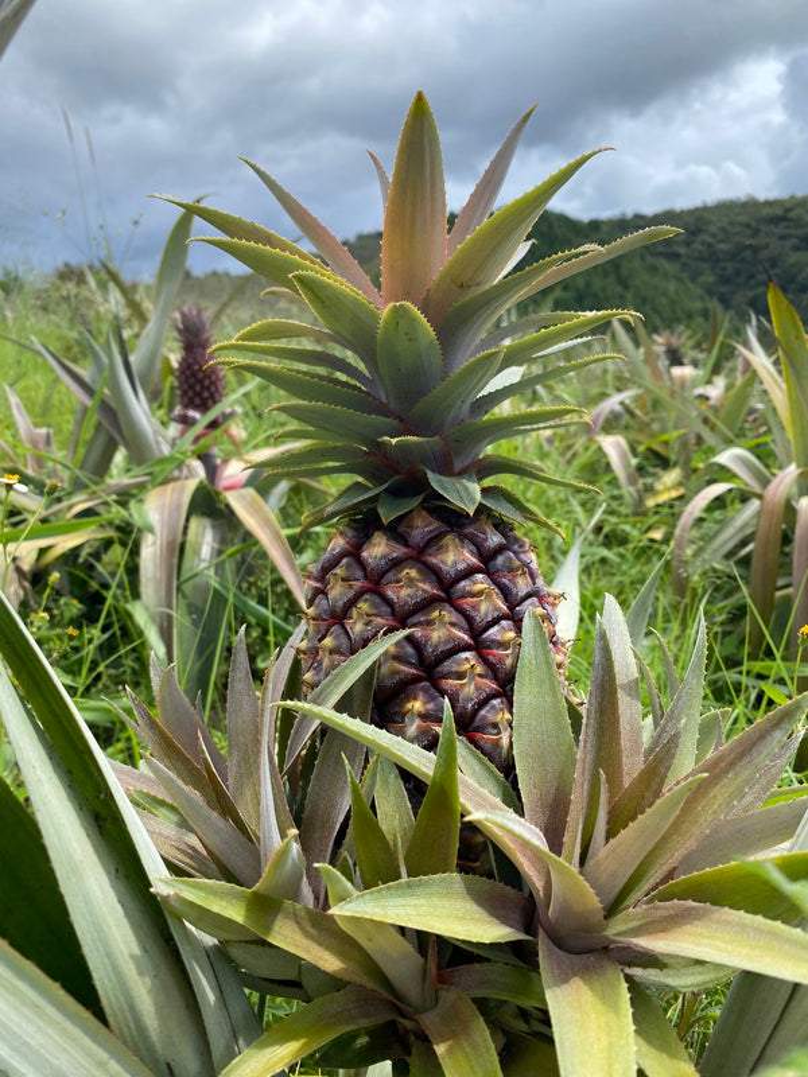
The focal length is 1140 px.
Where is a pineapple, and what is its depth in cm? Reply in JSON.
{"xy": [420, 427], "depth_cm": 51.3}
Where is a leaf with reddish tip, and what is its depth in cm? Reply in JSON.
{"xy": [414, 210], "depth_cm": 48.4}
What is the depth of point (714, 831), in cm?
41.7
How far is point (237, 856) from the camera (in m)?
0.429
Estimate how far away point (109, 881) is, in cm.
39.9
